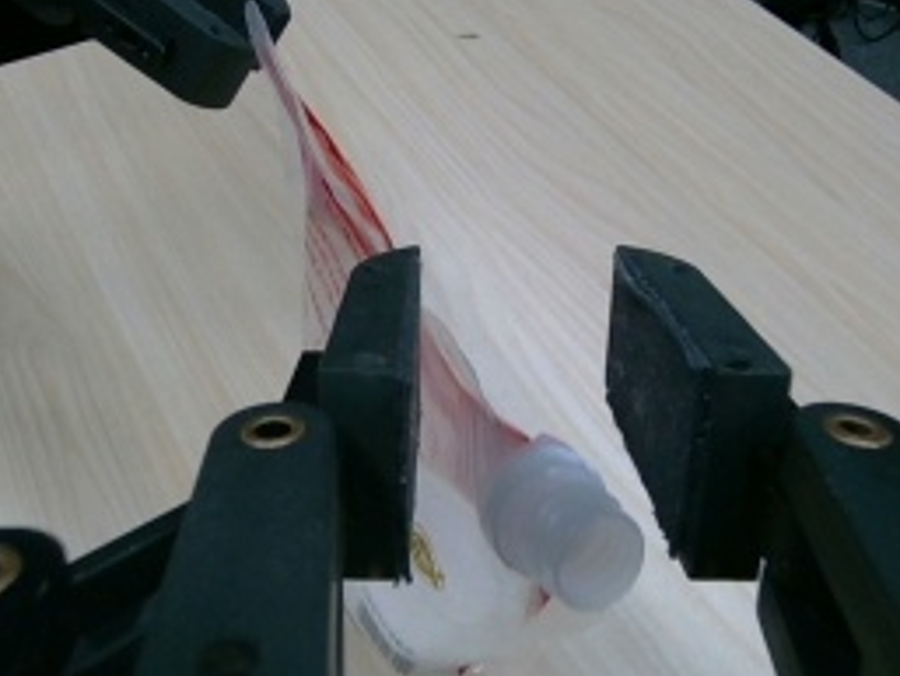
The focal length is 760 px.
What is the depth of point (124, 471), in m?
0.310
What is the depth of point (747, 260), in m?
0.408
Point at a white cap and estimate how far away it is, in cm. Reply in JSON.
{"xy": [562, 534], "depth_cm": 10.7}
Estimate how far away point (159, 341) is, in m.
0.349
